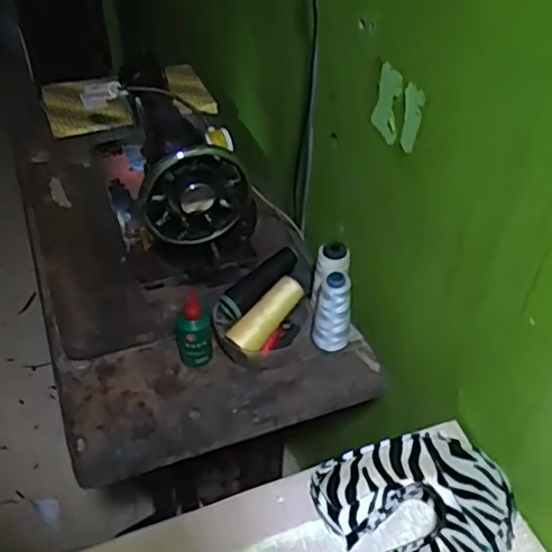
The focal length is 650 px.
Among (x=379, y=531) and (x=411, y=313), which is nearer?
(x=379, y=531)

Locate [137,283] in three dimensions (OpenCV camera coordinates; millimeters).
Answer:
(-197, 10, 920)

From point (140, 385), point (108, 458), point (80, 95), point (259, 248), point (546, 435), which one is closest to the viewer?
point (546, 435)

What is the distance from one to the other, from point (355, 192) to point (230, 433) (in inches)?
15.58

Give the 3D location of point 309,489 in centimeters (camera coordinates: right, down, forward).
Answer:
(3.4, 22.2, 67.6)

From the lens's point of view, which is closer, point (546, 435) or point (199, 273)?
point (546, 435)

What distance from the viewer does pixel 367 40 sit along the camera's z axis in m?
0.787

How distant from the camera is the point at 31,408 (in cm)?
171.5

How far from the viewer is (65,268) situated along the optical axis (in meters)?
1.051

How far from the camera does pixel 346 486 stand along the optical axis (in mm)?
640

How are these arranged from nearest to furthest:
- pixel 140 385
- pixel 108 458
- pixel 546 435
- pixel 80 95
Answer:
pixel 546 435 → pixel 108 458 → pixel 140 385 → pixel 80 95

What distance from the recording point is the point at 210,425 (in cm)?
77.1

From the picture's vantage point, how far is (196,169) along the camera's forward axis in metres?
0.781

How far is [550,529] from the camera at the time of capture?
63.8 centimetres

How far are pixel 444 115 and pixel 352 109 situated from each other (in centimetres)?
12.6

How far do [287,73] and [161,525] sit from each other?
746 millimetres

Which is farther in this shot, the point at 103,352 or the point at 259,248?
the point at 259,248

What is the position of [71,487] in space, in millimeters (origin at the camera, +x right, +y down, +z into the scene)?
(-490, 506, 1542)

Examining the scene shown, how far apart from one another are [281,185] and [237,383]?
2.123 ft

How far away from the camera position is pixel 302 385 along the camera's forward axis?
81.8 centimetres

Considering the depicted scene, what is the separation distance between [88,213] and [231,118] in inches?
12.62

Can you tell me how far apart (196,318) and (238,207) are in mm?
168

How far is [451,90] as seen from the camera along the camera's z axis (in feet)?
2.529
